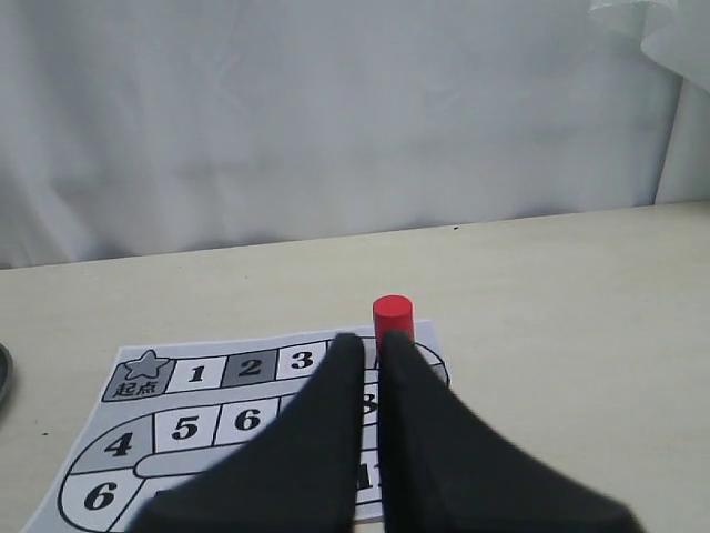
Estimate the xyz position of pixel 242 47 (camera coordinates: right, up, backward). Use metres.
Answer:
(-0.123, 0.215, -0.605)

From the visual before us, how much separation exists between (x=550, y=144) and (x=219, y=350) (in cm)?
46.6

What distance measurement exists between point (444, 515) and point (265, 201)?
66.3 cm

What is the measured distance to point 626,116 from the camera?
2.206ft

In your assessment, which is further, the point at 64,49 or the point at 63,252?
the point at 63,252

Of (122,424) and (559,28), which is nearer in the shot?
(122,424)

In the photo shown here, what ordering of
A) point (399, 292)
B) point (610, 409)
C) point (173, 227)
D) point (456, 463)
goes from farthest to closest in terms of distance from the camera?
point (173, 227), point (399, 292), point (610, 409), point (456, 463)

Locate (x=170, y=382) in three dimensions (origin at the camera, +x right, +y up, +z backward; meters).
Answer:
(-0.161, -0.123, -0.482)

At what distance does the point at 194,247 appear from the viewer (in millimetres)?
726

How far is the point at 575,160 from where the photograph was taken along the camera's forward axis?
27.46 inches

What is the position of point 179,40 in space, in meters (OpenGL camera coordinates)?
(-0.190, 0.219, -0.598)

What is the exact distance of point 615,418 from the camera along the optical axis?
15.85 inches

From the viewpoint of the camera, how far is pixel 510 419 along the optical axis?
0.41 m

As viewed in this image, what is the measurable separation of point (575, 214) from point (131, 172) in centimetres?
56.7

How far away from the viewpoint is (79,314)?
60.1 cm

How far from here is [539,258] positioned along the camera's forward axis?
0.63 meters

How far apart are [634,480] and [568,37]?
1.553 feet

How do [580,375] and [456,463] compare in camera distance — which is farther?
[580,375]

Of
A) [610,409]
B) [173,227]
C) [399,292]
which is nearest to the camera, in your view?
[610,409]

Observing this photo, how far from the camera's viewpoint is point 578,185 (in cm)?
71.5

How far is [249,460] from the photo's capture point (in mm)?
68

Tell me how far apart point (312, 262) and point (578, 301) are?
30.1 centimetres

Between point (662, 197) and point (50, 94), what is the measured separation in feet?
2.50
